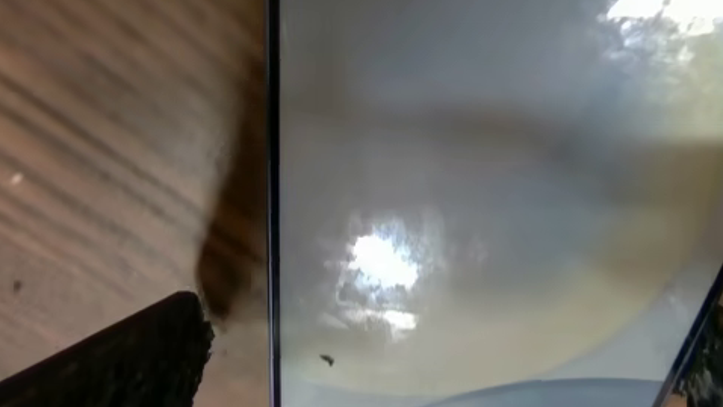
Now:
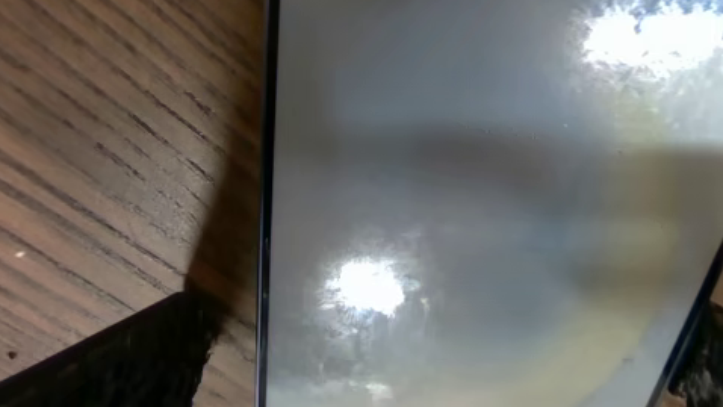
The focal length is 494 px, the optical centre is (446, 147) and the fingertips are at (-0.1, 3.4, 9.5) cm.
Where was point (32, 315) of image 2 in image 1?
[35, 245]
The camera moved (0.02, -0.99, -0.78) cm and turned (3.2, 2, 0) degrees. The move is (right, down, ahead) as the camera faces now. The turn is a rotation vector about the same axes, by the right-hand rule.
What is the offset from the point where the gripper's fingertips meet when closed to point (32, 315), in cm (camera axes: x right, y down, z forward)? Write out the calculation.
Match in image 1: (35, 245)
Lens distortion: small
Corrected for the turn = (35, 245) rotated by (-3.2, -2, 0) degrees = (-1, 278)
Parallax in y = 278 - 315 = -37 px
Pixels from centre = 278 - 147 = 131 px
Depth = (focal length * move down - pixels from centre * move ahead) / parallax = (494 * (-0.99) - 131 * (-0.78)) / (-37) = (-489.06 - (-102.18)) / (-37) = -386.88 / (-37) = 10.5 cm
Right of the camera = (x - centre x) * depth / focal length = (32 - 446) * 10.5 / 494 = -8.8 cm
Down from the camera = (y - centre y) * depth / focal length = (315 - 147) * 10.5 / 494 = 3.6 cm
Offset = (right, down, depth) - fingertips = (-8.8, 3.6, 10.5) - (-0.1, 3.4, 9.5) = (-8.7, 0.2, 1.0) cm
Between the fingers? no
